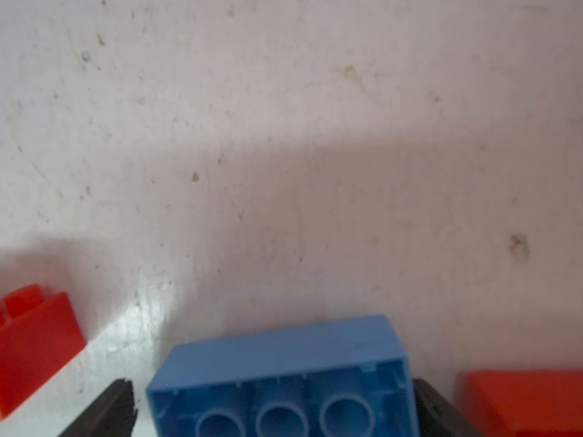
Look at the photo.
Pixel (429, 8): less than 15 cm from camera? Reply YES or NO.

YES

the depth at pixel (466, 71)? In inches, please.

3.5 in

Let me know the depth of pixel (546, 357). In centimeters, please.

10.1 cm

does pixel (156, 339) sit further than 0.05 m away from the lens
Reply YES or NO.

YES

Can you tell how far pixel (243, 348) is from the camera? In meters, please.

0.093 m

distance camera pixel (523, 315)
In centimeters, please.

9.9 cm

